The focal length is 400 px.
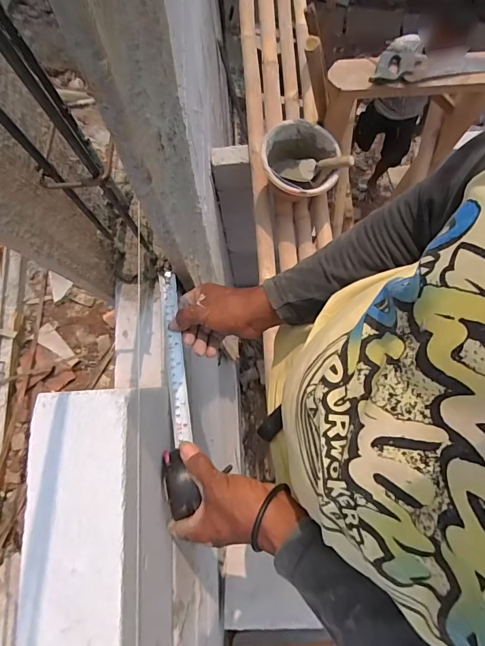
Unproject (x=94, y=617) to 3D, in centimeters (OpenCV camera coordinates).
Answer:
(-10.4, 20.7, 30.3)

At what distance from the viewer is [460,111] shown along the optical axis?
1359mm

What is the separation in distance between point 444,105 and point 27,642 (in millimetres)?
1711

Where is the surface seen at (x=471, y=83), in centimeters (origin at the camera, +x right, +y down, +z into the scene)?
(70.9, -74.2, 113.4)

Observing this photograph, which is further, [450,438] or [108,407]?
[108,407]

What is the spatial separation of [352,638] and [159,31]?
19.79 inches

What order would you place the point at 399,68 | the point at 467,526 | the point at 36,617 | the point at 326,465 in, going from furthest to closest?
the point at 399,68 → the point at 36,617 → the point at 326,465 → the point at 467,526

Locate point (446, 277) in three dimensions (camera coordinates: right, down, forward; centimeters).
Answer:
(10.4, -2.4, 19.3)

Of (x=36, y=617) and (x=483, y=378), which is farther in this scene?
(x=36, y=617)

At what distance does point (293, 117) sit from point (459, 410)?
1.638m

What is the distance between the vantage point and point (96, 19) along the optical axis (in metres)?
0.174

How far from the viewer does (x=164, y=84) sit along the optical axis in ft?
1.142

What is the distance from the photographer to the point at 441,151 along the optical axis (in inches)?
60.43

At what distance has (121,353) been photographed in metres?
0.535

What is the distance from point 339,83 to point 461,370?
3.966ft

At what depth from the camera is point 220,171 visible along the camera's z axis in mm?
1547

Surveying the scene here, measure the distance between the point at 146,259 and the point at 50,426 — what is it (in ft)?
0.900

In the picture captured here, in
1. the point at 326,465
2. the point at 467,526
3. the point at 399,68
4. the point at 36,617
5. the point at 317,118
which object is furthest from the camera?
the point at 317,118

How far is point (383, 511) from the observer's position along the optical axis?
23.9cm

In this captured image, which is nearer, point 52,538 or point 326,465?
point 326,465

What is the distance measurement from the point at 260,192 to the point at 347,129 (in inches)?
15.53

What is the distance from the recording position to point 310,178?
4.400ft

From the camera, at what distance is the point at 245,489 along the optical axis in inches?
15.40
